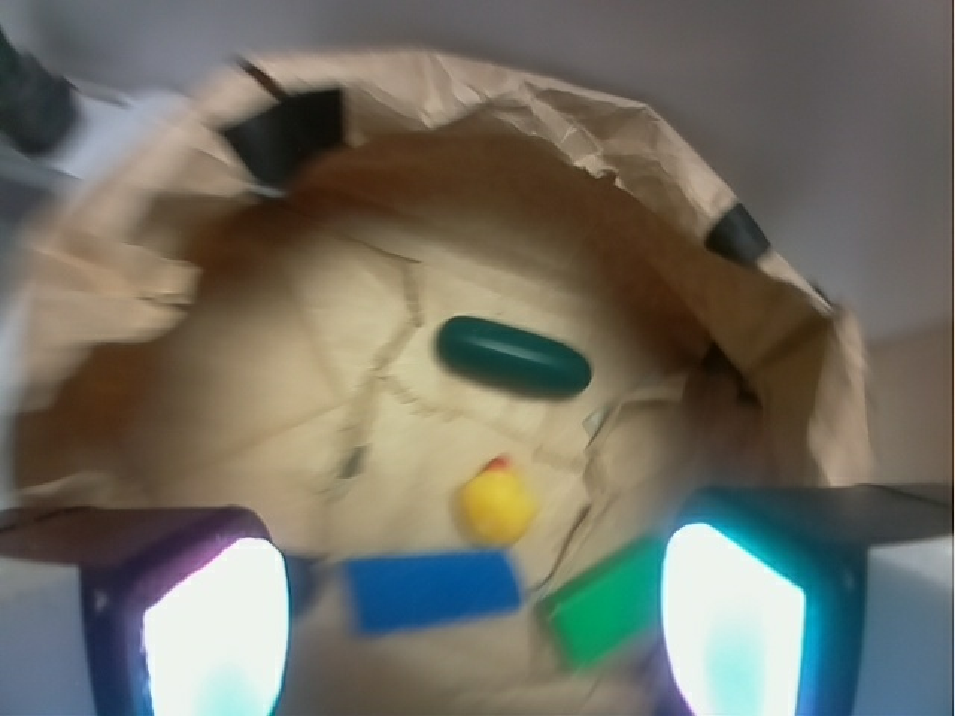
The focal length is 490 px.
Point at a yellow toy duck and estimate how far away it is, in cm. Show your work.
Position in the image: (499, 503)
Endpoints: (466, 533), (526, 482)
Span in the image = sqrt((526 - 466)^2 + (533 - 482)^2) = 79 px
True span ≈ 3.5 cm
Distance from the camera = focal length * true span / span in the image = 490 * 3.5 / 79 = 21.7 cm
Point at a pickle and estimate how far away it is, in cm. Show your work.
Position in the image: (514, 355)
Endpoints: (438, 338), (590, 381)
Span in the image = sqrt((590 - 438)^2 + (381 - 338)^2) = 158 px
True span ≈ 7.4 cm
Distance from the camera = focal length * true span / span in the image = 490 * 7.4 / 158 = 22.9 cm
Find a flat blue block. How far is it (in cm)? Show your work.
Position in the image: (431, 591)
Endpoints: (352, 599), (517, 577)
Span in the image = sqrt((517 - 352)^2 + (599 - 577)^2) = 166 px
True span ≈ 6.9 cm
Distance from the camera = focal length * true span / span in the image = 490 * 6.9 / 166 = 20.4 cm
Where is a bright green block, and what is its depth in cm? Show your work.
Position in the image: (597, 615)
Endpoints: (590, 569), (633, 636)
Span in the image = sqrt((633 - 590)^2 + (636 - 569)^2) = 80 px
True span ≈ 3.3 cm
Distance from the camera = focal length * true span / span in the image = 490 * 3.3 / 80 = 20.2 cm
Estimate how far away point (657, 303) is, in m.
0.242
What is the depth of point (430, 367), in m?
0.231
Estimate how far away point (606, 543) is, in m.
0.224
